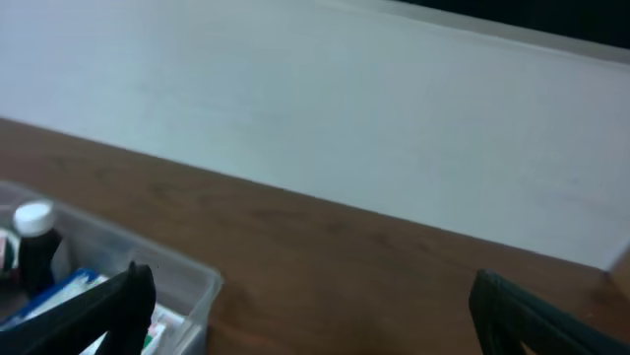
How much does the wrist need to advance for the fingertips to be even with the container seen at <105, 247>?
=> 23 cm
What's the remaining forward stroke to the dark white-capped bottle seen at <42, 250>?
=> 19 cm
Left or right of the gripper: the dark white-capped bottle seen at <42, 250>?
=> left
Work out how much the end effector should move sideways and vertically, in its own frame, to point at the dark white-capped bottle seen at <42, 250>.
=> 28 cm left, 14 cm down
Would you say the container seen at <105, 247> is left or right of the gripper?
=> left
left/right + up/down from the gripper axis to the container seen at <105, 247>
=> 24 cm left, 15 cm down
